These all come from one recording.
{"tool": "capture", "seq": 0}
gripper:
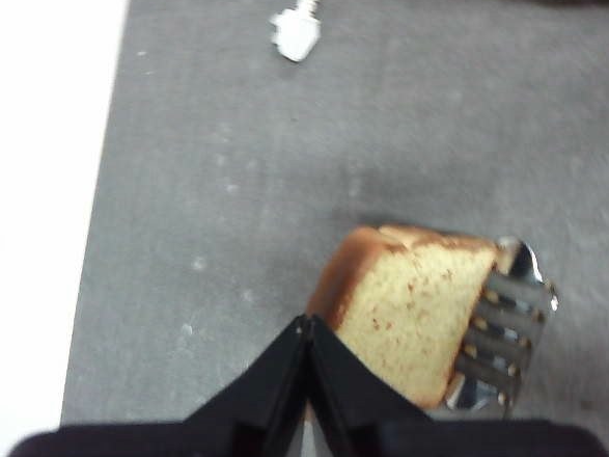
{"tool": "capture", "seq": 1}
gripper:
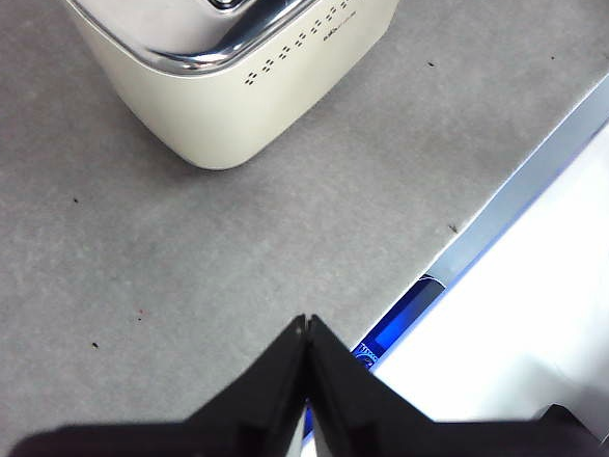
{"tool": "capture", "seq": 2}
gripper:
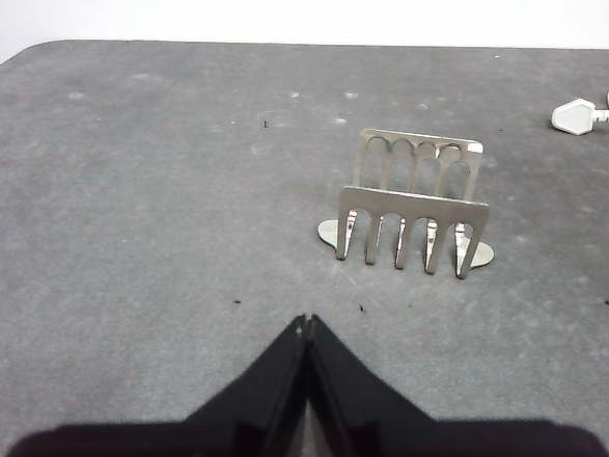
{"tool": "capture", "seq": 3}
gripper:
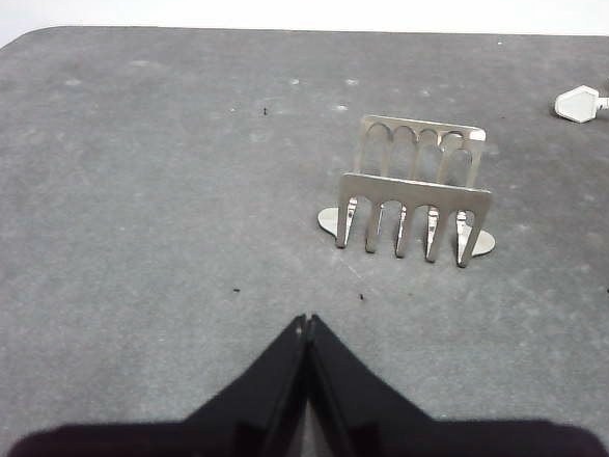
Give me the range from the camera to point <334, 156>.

roughly 392 millimetres

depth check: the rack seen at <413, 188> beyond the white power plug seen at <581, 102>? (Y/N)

N

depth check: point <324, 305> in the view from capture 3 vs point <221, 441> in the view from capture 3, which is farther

point <324, 305> in the view from capture 3

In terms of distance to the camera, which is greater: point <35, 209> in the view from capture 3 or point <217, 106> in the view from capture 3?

point <217, 106> in the view from capture 3

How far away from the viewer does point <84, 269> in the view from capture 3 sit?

roughly 279 millimetres

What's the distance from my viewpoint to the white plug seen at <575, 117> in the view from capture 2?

roughly 458 millimetres

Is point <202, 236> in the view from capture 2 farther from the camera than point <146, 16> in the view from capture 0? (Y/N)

N

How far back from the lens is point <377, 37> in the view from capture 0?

roughly 367 millimetres

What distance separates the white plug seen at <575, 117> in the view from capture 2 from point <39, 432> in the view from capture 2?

roughly 496 millimetres

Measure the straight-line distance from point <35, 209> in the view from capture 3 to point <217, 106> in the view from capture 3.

roughly 203 millimetres

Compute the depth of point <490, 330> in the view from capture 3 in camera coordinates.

roughly 249 millimetres

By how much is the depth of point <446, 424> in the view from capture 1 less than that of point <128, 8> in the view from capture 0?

516 millimetres

